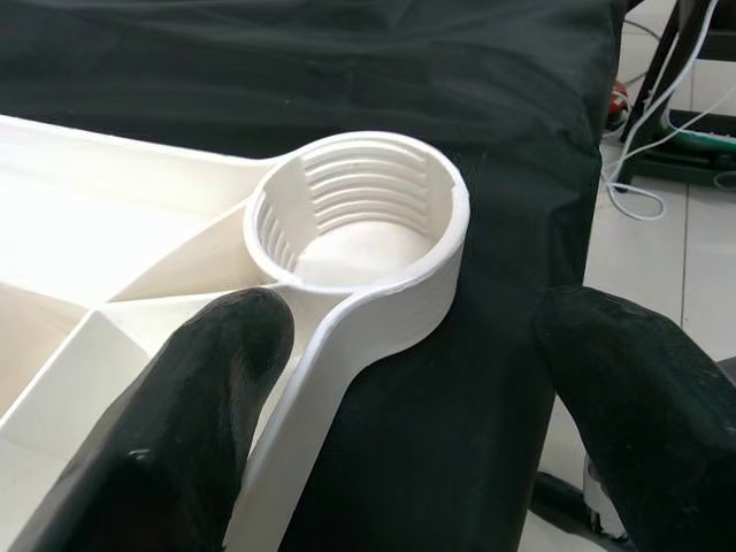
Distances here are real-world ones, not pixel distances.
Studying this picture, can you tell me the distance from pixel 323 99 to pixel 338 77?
0.013m

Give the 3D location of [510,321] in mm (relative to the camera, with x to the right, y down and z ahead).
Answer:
(37, 13, 127)

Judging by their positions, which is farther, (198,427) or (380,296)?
(380,296)

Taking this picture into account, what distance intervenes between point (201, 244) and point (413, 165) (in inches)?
2.34

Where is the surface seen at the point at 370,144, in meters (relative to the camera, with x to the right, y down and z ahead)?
(-0.001, -0.035, 0.126)

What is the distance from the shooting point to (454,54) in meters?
0.204

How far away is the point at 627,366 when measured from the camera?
0.229ft

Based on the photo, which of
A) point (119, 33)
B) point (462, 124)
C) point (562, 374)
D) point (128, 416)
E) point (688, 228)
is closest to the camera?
point (128, 416)

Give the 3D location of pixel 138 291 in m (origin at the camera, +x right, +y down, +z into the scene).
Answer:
(-0.057, 0.004, 0.113)

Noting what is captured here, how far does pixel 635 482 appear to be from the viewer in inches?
2.70

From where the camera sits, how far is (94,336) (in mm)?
109

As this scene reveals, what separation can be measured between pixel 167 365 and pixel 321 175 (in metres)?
0.080

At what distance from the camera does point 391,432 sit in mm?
113

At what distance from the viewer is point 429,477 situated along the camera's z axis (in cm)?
10.6

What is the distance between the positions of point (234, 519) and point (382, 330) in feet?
0.165

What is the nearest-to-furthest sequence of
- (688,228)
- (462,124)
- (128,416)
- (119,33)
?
1. (128,416)
2. (462,124)
3. (119,33)
4. (688,228)

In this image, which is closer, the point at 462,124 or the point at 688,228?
the point at 462,124

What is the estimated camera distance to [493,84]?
0.191 m

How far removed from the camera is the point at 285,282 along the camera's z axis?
0.100 m

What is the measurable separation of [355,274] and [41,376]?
79 millimetres

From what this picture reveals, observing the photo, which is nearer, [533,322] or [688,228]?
[533,322]

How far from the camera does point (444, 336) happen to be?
4.98 inches
